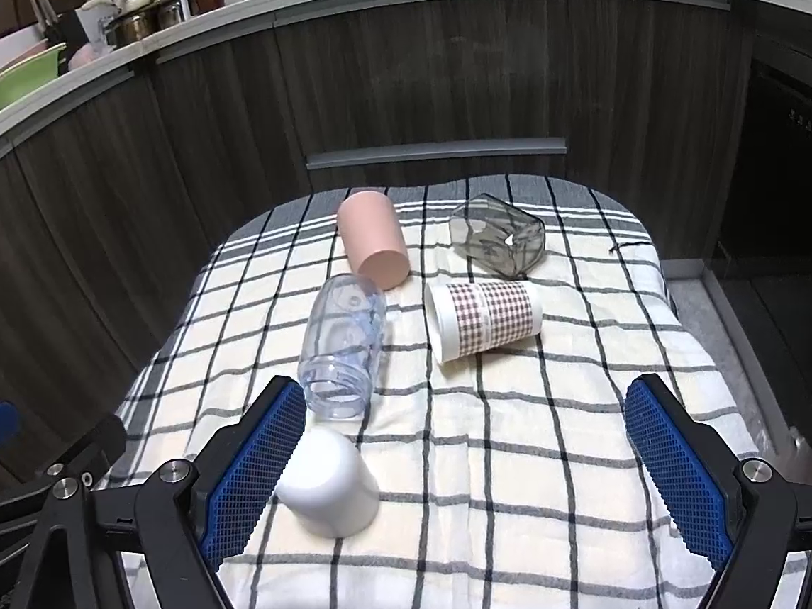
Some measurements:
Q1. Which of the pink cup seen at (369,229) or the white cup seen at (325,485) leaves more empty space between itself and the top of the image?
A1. The white cup

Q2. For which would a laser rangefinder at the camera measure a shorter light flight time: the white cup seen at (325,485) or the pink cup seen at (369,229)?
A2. The white cup

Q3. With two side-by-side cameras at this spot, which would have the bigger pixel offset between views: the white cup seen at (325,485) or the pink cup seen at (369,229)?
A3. The white cup

